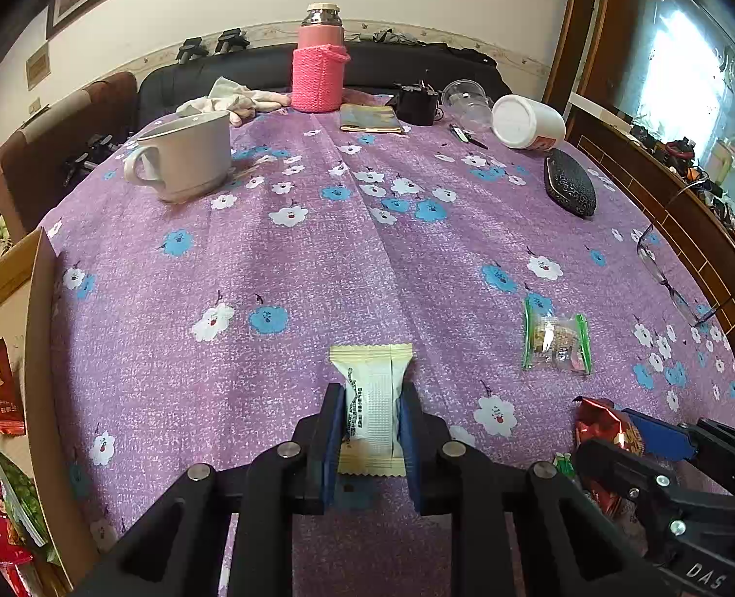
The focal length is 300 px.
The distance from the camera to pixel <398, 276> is 174 mm.
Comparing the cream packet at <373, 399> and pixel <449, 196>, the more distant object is pixel <449, 196>.
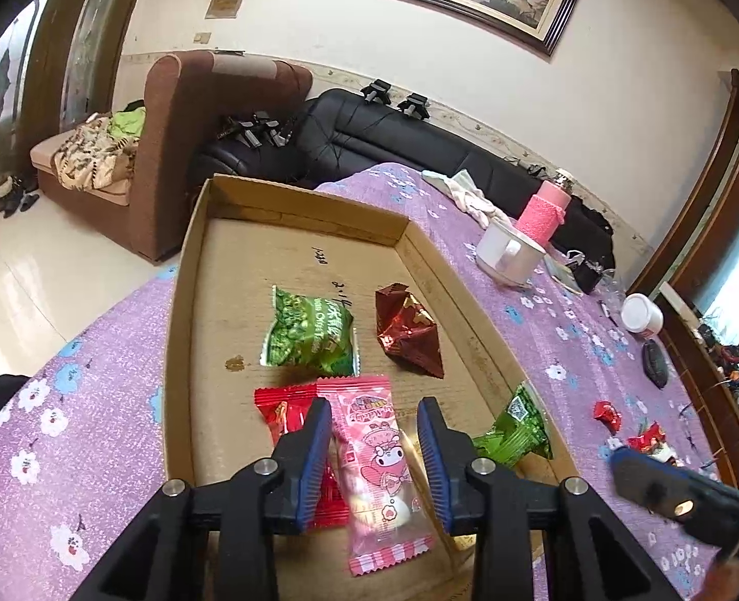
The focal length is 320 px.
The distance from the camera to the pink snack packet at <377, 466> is 123 mm.
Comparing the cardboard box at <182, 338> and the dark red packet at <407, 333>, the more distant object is the dark red packet.
